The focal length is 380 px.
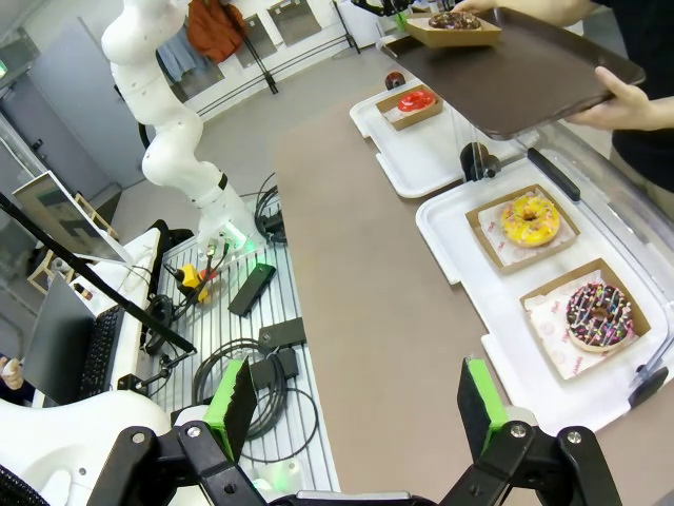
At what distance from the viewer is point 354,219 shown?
29.22 inches

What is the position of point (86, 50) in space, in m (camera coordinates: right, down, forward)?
(-2.661, -2.235, 2.959)

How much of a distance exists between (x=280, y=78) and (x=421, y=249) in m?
3.917

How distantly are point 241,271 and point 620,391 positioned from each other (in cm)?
90.1

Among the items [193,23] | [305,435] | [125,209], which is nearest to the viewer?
[305,435]

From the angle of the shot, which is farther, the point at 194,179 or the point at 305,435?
the point at 194,179

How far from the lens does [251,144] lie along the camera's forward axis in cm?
309.8

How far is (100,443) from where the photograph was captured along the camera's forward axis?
300 millimetres

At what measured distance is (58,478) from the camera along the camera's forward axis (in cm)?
27.1

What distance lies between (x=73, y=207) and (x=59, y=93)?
387.4 centimetres

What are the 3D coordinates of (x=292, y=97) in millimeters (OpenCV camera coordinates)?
(-441, -1567, 3414)

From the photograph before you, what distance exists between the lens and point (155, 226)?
5.573 ft

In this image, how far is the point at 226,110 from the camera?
13.209 feet

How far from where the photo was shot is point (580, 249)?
0.494 metres

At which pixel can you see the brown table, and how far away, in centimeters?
[349,241], 70.8 centimeters

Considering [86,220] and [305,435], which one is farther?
[86,220]

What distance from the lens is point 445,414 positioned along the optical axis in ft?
1.457

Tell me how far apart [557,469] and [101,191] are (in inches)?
200.43
